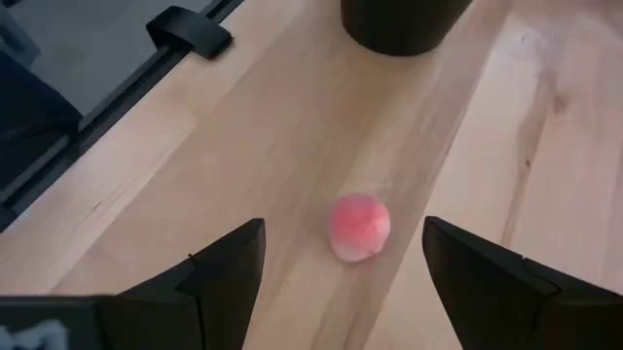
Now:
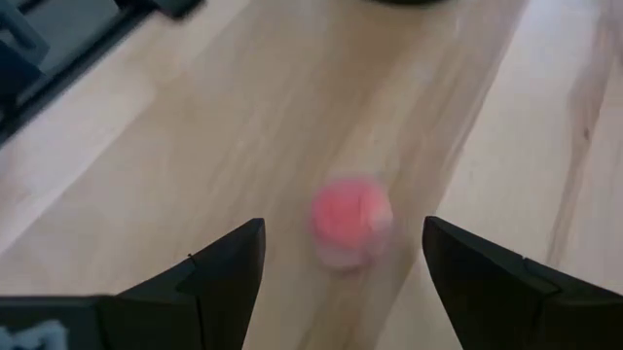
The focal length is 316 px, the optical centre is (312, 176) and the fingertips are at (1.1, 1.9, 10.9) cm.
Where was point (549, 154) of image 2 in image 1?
[501, 178]
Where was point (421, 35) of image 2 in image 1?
[408, 80]
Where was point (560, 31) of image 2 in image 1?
[512, 82]
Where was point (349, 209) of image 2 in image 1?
[357, 216]
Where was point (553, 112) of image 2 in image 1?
[505, 146]
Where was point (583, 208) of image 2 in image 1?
[523, 219]
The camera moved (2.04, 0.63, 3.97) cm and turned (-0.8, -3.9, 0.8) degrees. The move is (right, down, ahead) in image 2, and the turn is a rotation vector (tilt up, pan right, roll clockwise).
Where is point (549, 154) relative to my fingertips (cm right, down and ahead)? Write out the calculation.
Same point in image 1: (501, 178)
Lens distortion: small
With the camera's turn undone = (501, 178) rotated by (0.8, 3.9, -0.8) degrees = (531, 171)
Shift in x = 531 - 549 = -18 px
Pixels from centre = 531 - 312 = 219 px
Depth = (focal length · move right - pixels from centre · move ahead) / shift = (316 · 2.04 - 219 · 3.97) / (-18) = (644.64 - 869.43) / (-18) = -224.79 / (-18) = 12.5 cm
Right of the camera = (x - centre x) · depth / focal length = (549 - 312) · 12.5 / 316 = 9.4 cm
Down from the camera = (y - centre y) · depth / focal length = (154 - 176) · 12.5 / 316 = -0.9 cm
Offset = (right, down, depth) - fingertips = (9.4, -0.9, 12.5) - (1.1, 1.9, 10.9) = (8.3, -2.8, 1.6) cm
Would the fingertips close on that exact spot? no
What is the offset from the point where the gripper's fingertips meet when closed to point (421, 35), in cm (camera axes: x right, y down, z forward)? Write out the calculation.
Same point in image 1: (408, 80)
Lens distortion: small
With the camera's turn undone = (408, 80) rotated by (0.8, 3.9, -0.8) degrees = (431, 71)
Shift in y = 71 - 35 = 36 px
Pixels from centre = 71 - 176 = -105 px
Depth = (focal length · move down - pixels from centre · move ahead) / shift = (316 · 0.63 - (-105) · 3.97) / 36 = (199.08 - (-416.85)) / 36 = 615.93 / 36 = 17.1 cm
Right of the camera = (x - centre x) · depth / focal length = (421 - 312) · 17.1 / 316 = 5.9 cm
Down from the camera = (y - centre y) · depth / focal length = (35 - 176) · 17.1 / 316 = -7.6 cm
Offset = (right, down, depth) - fingertips = (5.9, -7.6, 17.1) - (1.1, 1.9, 10.9) = (4.8, -9.5, 6.2) cm
Would the fingertips close on that exact spot? no
